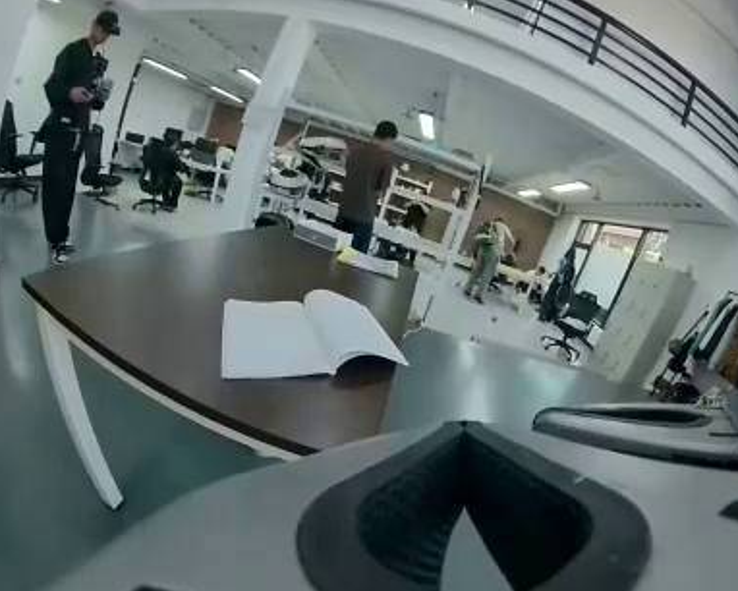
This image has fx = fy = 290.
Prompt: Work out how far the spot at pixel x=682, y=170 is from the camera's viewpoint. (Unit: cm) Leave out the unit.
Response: 169.4

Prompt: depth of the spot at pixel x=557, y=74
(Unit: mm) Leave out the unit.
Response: 1803

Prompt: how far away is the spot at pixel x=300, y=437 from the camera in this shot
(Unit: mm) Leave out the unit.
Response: 405

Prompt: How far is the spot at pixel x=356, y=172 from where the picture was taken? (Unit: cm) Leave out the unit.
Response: 219.9

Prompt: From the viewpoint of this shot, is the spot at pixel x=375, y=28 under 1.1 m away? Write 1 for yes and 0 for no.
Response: 0

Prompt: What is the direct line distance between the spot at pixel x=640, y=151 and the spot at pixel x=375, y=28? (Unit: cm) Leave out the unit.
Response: 275.0

